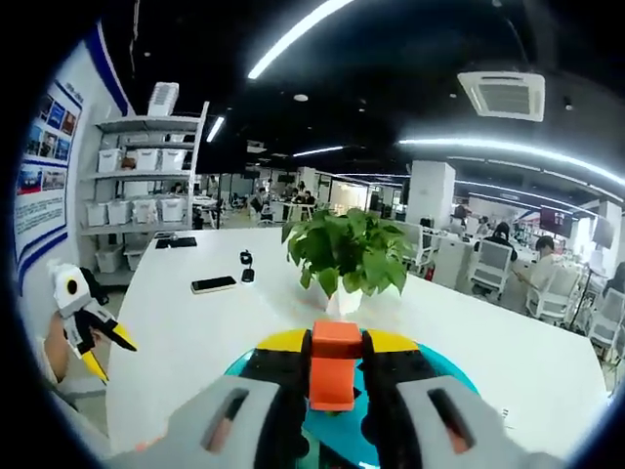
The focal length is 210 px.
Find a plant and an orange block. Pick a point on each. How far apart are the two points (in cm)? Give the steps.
Plant: at (361, 248), depth ≈ 50.7 cm
Orange block: at (335, 339), depth ≈ 10.8 cm
Difference across the image ≈ 8.4 cm
Depth difference = 50.7 - 10.8 = 39.9 cm
Straight-line distance = √(difference across the image² + depth difference²) = √(8.4² + 39.9²) = 40.8 cm
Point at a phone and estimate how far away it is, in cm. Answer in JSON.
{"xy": [218, 283], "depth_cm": 62.2}
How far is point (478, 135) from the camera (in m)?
2.581
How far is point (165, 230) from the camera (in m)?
1.525
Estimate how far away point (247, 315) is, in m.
0.505
